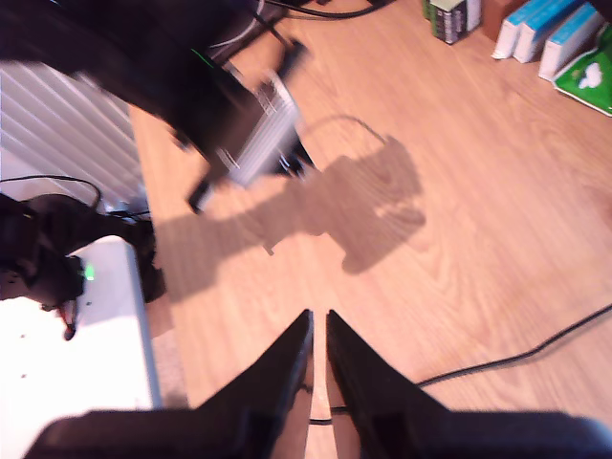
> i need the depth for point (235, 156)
28.6 centimetres
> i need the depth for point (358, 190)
48.1 centimetres
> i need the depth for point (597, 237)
38.6 centimetres
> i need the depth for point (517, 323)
37.5 centimetres
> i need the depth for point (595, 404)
33.5 centimetres
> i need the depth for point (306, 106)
55.6 centimetres
